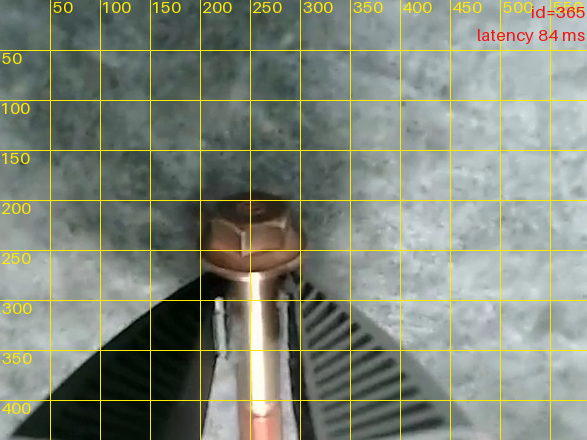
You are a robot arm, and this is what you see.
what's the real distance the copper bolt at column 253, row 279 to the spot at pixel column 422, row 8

About 6.1cm.

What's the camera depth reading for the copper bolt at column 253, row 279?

About 11.4cm.

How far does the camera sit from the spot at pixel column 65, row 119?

About 10.8cm.

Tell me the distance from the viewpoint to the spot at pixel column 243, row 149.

About 11.6cm.

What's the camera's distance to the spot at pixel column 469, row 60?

About 11.1cm.

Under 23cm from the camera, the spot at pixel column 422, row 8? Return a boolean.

True

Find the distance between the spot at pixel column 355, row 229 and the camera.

About 12.4cm.

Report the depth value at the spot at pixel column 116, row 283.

About 12.4cm.

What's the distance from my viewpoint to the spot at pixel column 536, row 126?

About 11.9cm.

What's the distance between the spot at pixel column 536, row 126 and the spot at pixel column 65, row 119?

About 9.4cm.

